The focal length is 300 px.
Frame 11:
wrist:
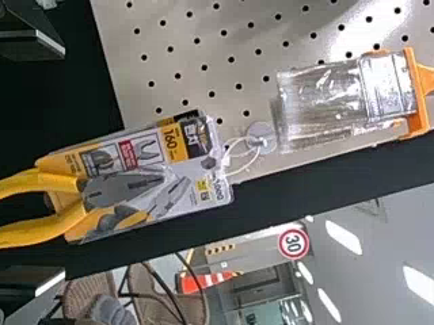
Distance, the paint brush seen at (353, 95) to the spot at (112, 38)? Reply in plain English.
The direct distance between the paint brush seen at (353, 95) and the spot at (112, 38) works out to 244 mm.
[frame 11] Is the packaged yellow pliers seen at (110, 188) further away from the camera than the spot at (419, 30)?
no
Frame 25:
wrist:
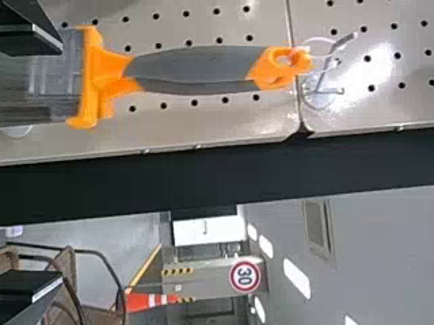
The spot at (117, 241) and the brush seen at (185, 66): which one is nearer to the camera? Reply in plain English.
From the camera's viewpoint, the closer of the spot at (117, 241) and the brush seen at (185, 66) is the brush seen at (185, 66).
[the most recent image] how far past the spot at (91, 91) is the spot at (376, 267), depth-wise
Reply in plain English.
Along the optical axis, the spot at (376, 267) is offset behind the spot at (91, 91) by 2507 mm.
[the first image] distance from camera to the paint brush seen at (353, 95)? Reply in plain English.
Seen from the camera, the paint brush seen at (353, 95) lies at a depth of 211 mm.
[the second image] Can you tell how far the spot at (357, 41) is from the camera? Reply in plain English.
The distance from the camera to the spot at (357, 41) is 282 mm.
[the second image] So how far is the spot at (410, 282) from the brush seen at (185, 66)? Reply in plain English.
The actual distance between the spot at (410, 282) and the brush seen at (185, 66) is close to 2836 mm.
